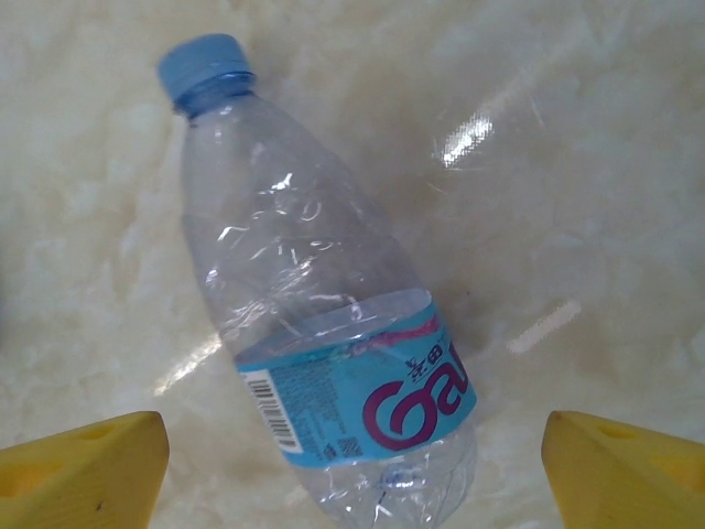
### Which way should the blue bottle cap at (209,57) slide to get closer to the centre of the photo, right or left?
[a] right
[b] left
a

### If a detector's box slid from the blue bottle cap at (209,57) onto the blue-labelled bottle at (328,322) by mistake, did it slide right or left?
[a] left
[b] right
b

